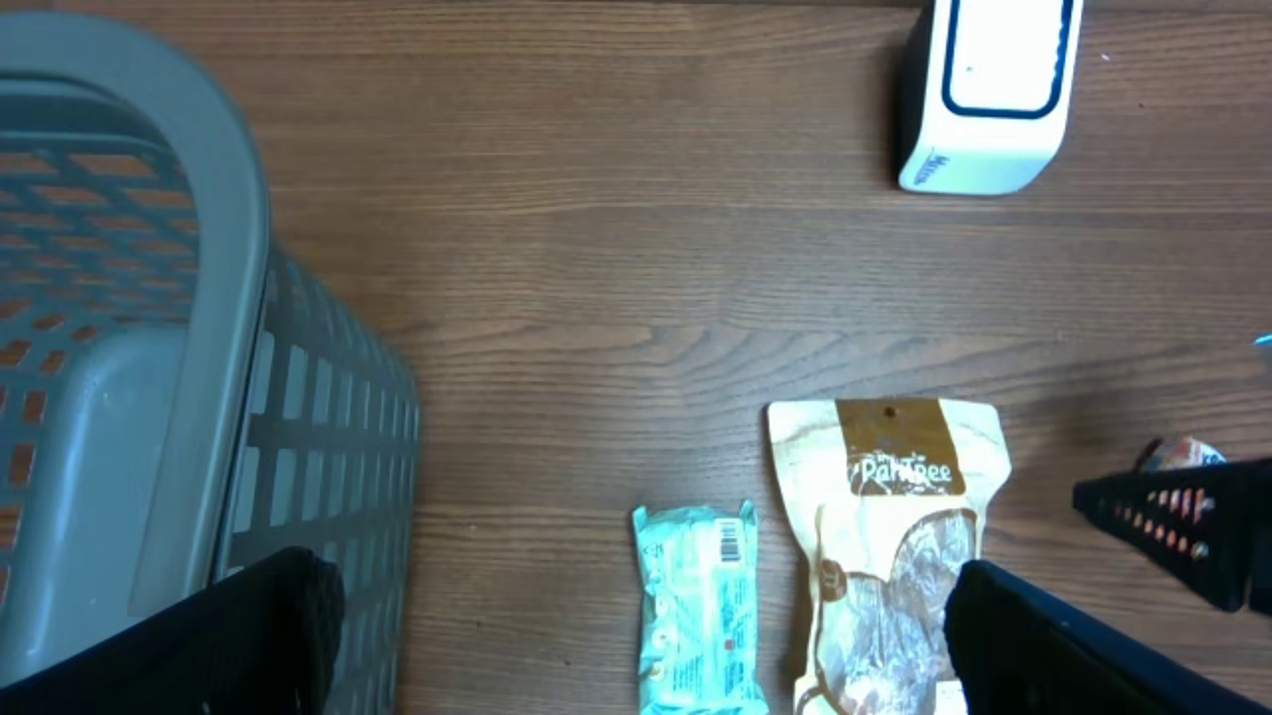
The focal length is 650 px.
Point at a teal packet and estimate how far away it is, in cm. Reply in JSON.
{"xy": [696, 543], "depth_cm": 39.5}
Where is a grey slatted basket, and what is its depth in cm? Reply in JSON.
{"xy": [209, 408], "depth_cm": 13.1}
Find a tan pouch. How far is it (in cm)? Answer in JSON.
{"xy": [895, 465], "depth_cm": 39.0}
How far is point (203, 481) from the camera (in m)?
0.130
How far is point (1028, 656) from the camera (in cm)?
7.7
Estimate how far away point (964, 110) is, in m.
0.396
